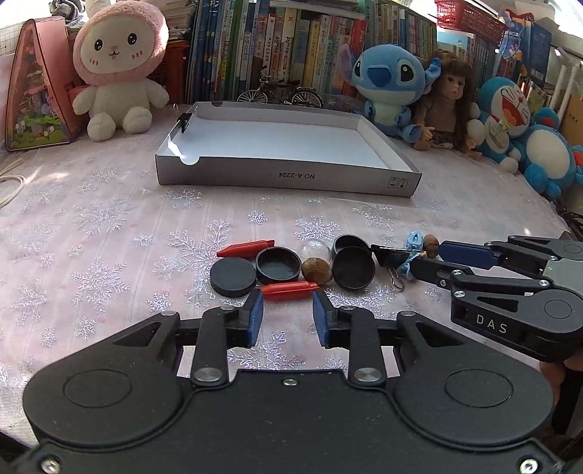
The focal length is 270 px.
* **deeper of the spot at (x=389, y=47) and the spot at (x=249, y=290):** The spot at (x=389, y=47)
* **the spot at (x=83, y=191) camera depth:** 24.0 centimetres
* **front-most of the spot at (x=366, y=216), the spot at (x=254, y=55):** The spot at (x=366, y=216)
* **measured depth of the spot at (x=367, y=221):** 26.6 centimetres
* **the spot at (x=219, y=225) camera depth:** 23.2 centimetres
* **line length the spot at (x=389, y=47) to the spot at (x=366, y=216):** 36.4 centimetres
